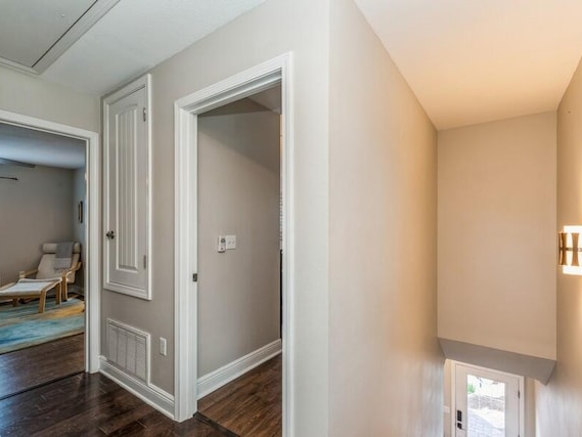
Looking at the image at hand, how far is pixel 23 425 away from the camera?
1.92 meters

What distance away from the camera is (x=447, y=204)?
3.72 metres

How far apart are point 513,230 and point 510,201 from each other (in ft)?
1.06

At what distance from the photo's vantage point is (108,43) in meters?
1.91

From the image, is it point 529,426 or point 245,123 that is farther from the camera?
point 529,426

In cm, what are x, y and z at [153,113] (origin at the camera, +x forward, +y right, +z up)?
(218, -102, 78)

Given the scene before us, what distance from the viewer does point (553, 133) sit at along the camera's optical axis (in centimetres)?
318

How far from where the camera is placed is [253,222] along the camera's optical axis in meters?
2.84

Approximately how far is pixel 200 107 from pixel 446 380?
5751 millimetres

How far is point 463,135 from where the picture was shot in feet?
11.9

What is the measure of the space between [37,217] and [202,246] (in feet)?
18.0

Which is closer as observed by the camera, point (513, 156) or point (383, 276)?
point (383, 276)

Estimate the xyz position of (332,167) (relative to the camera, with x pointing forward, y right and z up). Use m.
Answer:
(1.38, 0.19, 0.23)

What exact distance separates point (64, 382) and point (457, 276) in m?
4.13

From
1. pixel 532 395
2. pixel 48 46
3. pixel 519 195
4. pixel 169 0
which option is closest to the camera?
pixel 169 0

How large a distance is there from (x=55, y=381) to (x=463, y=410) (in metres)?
5.90

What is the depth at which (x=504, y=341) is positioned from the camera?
134 inches

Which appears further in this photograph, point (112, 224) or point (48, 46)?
point (112, 224)

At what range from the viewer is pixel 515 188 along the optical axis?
3.37 meters

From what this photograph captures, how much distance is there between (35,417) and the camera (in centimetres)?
200

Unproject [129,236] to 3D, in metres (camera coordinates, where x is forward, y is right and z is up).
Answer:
(2.38, -1.32, -0.15)

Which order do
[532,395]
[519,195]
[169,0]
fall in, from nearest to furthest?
1. [169,0]
2. [519,195]
3. [532,395]

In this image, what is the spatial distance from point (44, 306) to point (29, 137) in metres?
2.68
